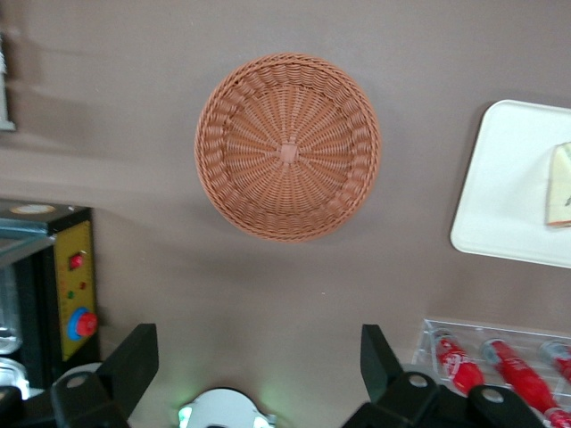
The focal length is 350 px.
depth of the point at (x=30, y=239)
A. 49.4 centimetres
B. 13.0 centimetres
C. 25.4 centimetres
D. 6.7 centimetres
A.
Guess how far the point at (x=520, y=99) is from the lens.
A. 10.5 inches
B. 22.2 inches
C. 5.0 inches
B.
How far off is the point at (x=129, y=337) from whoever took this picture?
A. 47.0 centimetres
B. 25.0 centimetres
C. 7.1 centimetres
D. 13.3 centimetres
D.
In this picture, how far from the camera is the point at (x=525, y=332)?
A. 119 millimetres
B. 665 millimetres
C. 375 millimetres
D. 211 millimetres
B.
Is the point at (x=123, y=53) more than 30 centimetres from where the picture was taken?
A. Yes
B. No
A.
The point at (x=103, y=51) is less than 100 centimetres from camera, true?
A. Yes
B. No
A.
